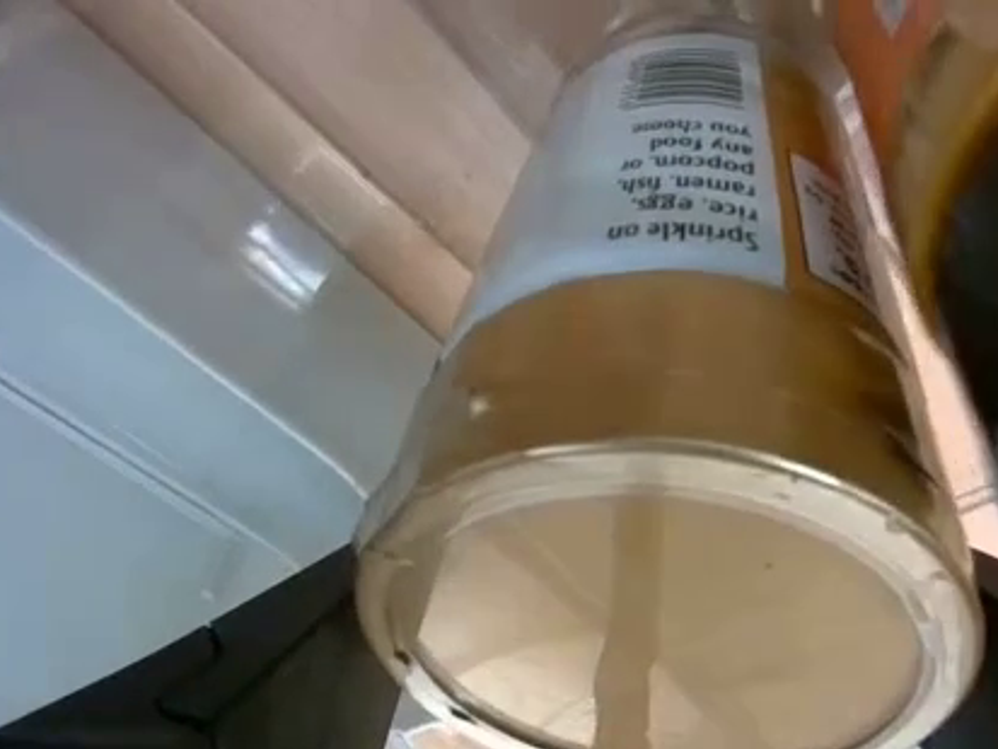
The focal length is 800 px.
Operator: Work out how far the gripper fingertips are from the seasoning jar seen at (665, 518). (in cm) Roughly is fine. Leave out the unit.
Robot: 4
